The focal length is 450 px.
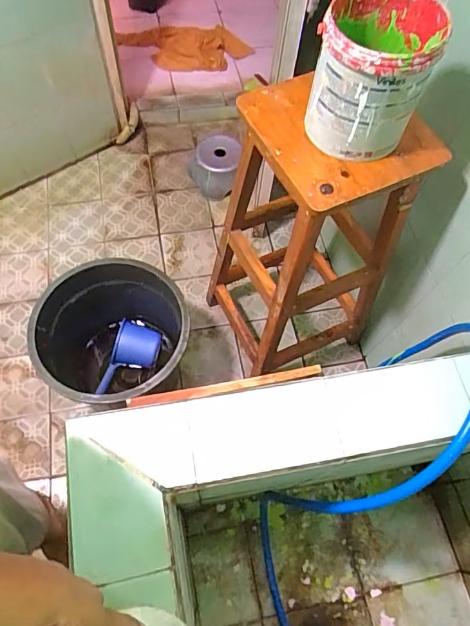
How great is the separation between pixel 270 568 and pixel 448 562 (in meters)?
0.480

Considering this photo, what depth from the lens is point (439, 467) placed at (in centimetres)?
65.1

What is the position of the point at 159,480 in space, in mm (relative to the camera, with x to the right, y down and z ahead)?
(-98, 218, 587)

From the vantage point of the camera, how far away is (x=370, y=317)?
1.403m

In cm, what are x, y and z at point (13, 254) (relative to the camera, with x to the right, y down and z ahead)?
(-83.3, -22.2, 166.9)

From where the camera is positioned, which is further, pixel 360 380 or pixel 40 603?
pixel 360 380

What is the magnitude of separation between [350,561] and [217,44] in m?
2.385

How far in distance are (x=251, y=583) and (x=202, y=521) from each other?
18.1cm

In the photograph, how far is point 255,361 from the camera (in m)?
1.337

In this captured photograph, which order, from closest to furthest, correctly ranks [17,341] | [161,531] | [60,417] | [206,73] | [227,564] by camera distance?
1. [161,531]
2. [227,564]
3. [60,417]
4. [17,341]
5. [206,73]

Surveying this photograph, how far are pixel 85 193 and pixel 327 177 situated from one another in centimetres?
137.1

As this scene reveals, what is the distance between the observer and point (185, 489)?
59.0cm

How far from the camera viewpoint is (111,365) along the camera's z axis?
55.68 inches

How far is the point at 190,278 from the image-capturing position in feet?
5.377

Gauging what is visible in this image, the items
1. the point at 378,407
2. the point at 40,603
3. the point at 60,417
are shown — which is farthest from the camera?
the point at 60,417

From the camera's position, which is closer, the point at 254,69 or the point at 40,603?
the point at 40,603

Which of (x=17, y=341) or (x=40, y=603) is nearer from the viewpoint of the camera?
(x=40, y=603)

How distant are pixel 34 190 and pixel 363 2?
1.533 meters

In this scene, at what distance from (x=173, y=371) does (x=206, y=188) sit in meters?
0.963

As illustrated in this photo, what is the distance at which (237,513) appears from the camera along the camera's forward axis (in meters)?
1.165

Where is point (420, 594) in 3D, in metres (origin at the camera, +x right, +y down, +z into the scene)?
(0.467, 0.708, 1.156)

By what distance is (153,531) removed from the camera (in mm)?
564

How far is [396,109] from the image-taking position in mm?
700
